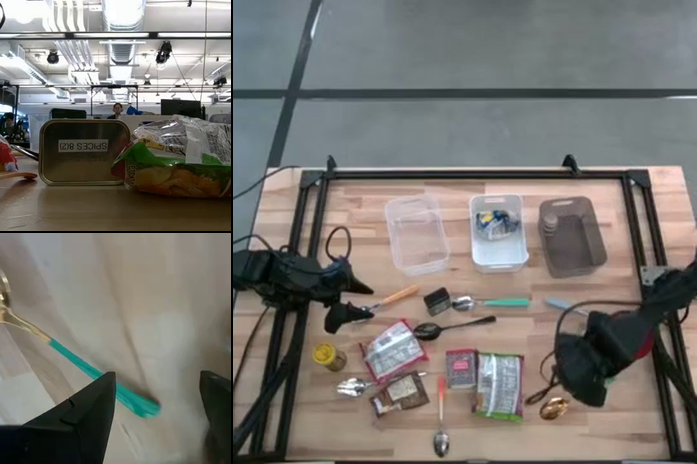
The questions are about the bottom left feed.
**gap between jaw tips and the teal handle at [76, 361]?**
About 8.8 cm.

